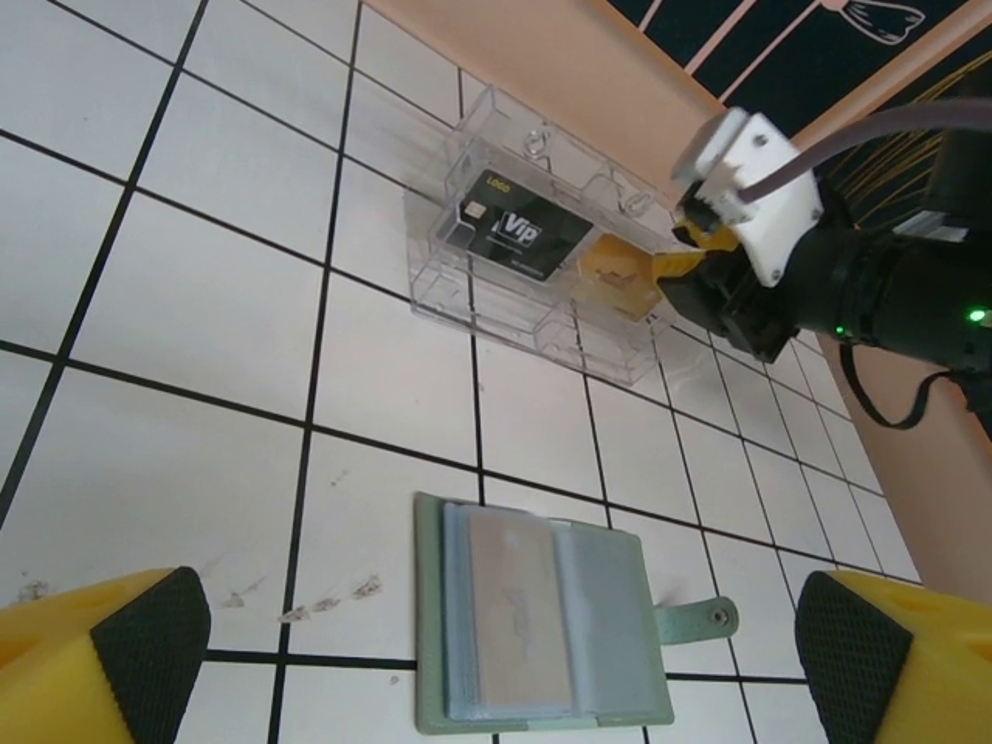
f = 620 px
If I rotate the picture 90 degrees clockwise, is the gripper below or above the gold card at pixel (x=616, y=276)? above
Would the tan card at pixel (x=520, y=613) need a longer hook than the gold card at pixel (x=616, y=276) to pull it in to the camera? no
